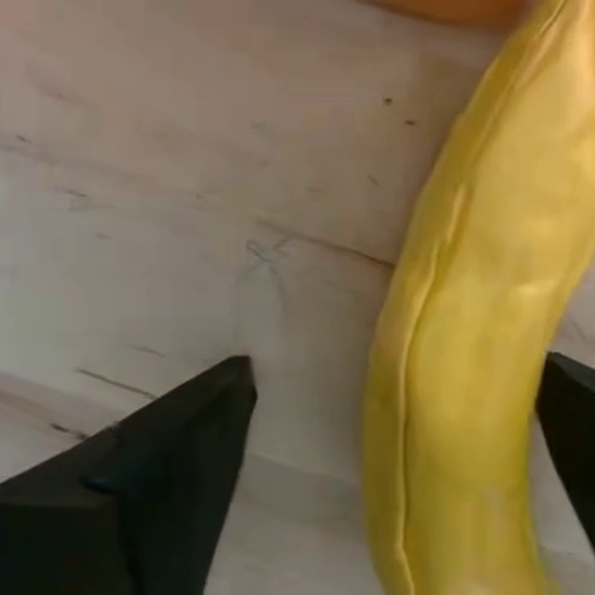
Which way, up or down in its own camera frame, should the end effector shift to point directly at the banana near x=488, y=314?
up
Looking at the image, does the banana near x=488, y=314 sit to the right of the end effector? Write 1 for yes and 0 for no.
1
